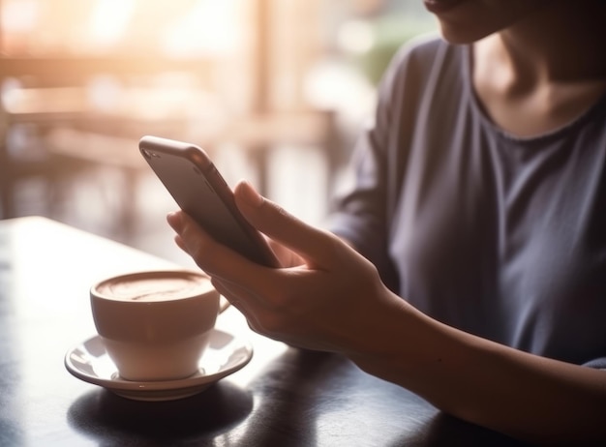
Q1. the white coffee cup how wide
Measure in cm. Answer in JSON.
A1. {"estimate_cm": 9.3}

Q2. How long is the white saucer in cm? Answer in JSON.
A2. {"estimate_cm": 14.3}

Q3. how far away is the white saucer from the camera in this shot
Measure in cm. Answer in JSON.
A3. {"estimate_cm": 94.4}

